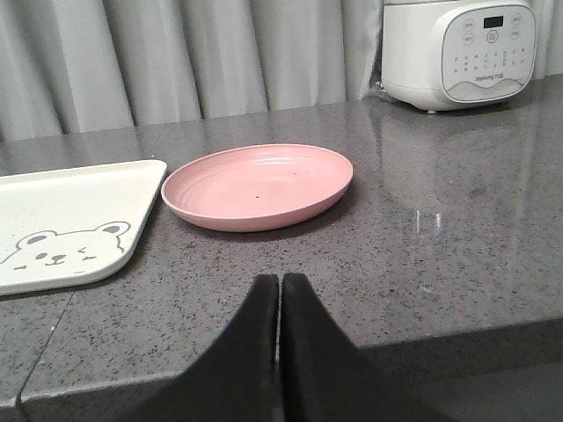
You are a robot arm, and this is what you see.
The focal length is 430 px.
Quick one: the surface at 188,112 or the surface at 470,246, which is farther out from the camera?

the surface at 188,112

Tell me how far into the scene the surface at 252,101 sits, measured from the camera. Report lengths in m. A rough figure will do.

0.85 m

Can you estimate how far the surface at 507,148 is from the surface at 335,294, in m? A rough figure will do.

0.35 m

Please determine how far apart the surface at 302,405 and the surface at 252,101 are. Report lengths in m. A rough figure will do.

0.82 m

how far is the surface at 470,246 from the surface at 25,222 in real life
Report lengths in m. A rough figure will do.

0.43 m

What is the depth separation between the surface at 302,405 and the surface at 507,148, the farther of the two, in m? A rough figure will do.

0.47 m

